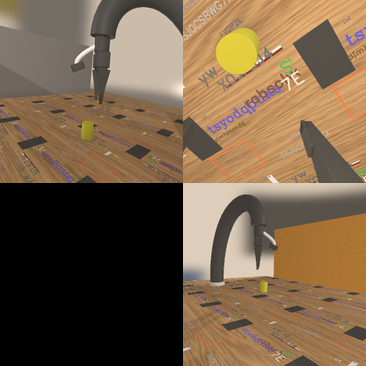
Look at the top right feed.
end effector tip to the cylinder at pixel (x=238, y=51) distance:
76 mm
